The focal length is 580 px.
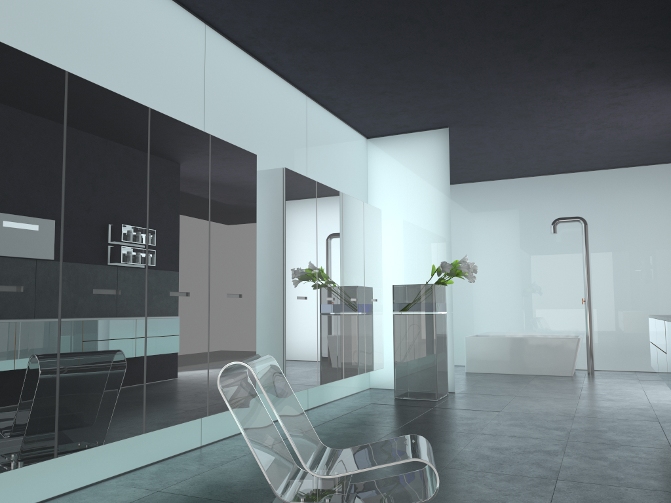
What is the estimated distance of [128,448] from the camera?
13.9 ft

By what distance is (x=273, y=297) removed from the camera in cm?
567

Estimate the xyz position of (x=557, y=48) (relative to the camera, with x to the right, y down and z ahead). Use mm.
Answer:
(2247, -2183, 5886)

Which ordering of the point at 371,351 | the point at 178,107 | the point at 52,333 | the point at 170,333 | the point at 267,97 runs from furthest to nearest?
the point at 371,351 → the point at 267,97 → the point at 178,107 → the point at 170,333 → the point at 52,333

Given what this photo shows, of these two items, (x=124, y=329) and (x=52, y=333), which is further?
(x=124, y=329)

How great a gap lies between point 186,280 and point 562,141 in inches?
277

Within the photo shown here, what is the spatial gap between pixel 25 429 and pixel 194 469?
151 cm

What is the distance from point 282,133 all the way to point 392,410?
11.2 ft

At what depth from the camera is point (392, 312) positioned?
771 cm

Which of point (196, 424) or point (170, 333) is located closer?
point (170, 333)

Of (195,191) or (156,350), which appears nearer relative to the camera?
(156,350)

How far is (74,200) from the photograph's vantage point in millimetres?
3404

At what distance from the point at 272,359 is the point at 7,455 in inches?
62.8

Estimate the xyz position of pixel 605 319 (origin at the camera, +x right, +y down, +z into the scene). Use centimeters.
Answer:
(502, 103, 1082)

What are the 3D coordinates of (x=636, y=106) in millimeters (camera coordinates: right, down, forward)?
(3935, -2062, 7593)

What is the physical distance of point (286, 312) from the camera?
221 inches

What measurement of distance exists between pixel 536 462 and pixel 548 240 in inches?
301

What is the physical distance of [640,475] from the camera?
405cm

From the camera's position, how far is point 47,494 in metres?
3.61

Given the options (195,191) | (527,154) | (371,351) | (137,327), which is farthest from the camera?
(527,154)

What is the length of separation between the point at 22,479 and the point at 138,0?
11.5ft

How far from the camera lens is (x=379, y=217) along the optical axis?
26.6ft

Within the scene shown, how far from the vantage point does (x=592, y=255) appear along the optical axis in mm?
10979
